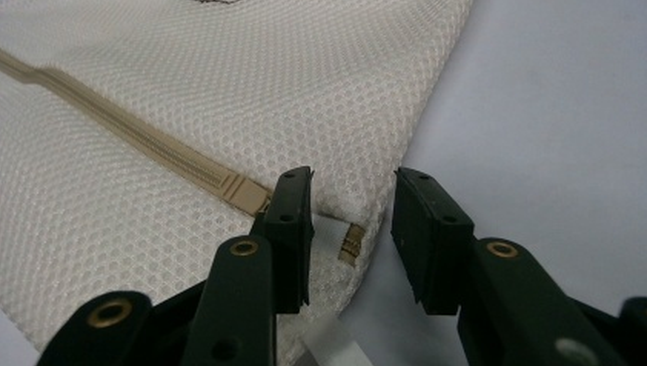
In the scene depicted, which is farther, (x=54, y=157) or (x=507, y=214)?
(x=54, y=157)

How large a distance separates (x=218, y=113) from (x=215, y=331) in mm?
97

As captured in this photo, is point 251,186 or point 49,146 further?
point 49,146

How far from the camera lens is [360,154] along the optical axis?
106mm

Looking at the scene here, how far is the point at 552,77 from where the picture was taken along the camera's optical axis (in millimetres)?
133

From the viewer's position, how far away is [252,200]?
0.104 m

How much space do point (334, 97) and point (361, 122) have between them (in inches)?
0.65

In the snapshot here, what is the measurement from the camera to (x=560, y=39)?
0.466 ft

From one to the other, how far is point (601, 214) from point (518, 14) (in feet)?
0.327

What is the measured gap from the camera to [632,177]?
11.0 centimetres

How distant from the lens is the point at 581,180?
11.1cm

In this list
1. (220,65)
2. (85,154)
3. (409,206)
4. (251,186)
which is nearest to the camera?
(409,206)

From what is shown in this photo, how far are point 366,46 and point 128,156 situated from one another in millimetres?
108

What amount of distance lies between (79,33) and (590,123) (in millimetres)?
258

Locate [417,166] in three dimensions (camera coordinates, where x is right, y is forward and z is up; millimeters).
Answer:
(30, 108, 5)

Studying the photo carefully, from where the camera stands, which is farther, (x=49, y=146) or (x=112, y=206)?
(x=49, y=146)

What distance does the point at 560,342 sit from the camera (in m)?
0.046

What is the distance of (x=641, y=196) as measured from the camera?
0.106 meters

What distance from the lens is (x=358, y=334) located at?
94mm

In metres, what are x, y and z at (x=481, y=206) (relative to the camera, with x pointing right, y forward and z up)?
(0.053, 0.112, -0.008)

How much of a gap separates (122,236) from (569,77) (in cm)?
17.4

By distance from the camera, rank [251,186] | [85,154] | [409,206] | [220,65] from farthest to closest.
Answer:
[220,65] > [85,154] > [251,186] > [409,206]

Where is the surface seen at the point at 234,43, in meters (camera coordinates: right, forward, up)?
(-0.045, 0.169, 0.071)
